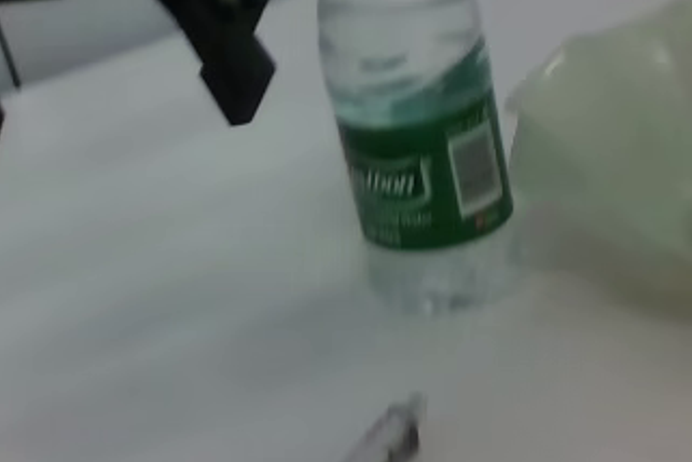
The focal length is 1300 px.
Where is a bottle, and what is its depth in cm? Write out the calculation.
Location: (414, 145)
Opposite edges: (326, 91), (487, 52)
Span in the image = √((487 - 326)² + (91 - 52)²) = 166 px
Physical span ≈ 5.8 cm
Distance = focal length × physical span / span in the image = 1300 × 5.8 / 166 = 45.4 cm
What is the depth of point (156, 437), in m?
0.46
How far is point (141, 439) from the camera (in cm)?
46.2
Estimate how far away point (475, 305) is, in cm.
48.9
